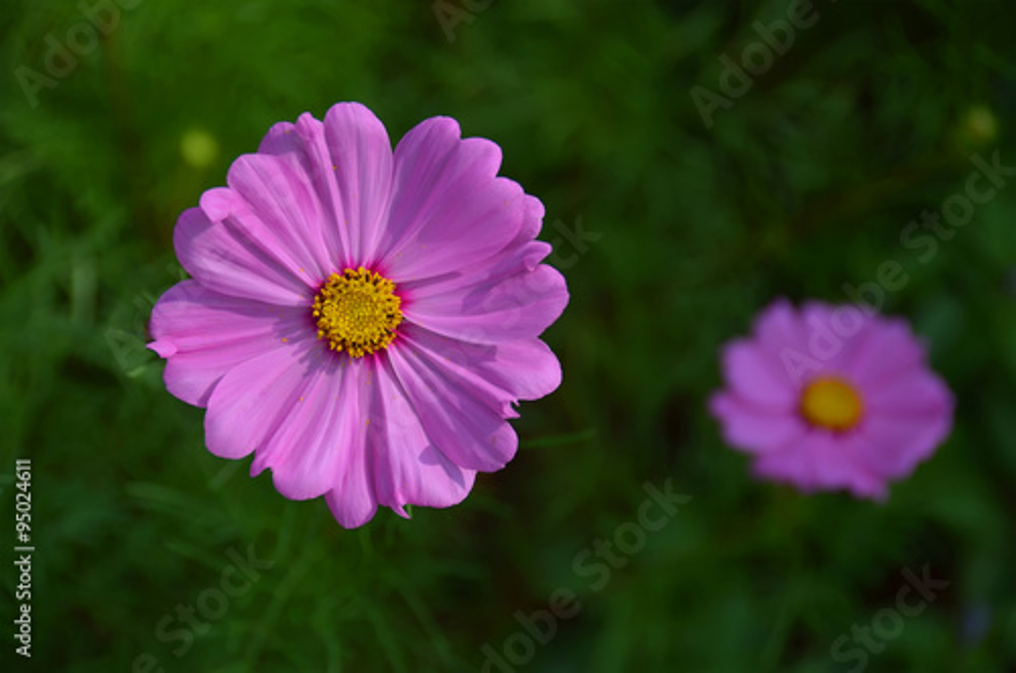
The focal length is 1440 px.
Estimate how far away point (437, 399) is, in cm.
25.7
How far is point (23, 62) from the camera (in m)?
0.36
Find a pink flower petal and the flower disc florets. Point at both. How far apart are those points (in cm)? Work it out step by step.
Pink flower petal: at (448, 204), depth: about 25.0 cm
Flower disc florets: at (358, 312), depth: about 25.5 cm
Difference in the image plane: about 2.5 cm
Depth difference = 25.5 - 25.0 = 0.5 cm
Distance = sqrt(difference in the image plane^2 + depth difference^2) = sqrt(2.5^2 + 0.5^2) = 2.5 cm
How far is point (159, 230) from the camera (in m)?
0.36
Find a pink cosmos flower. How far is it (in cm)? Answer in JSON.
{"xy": [364, 312], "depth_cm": 25.6}
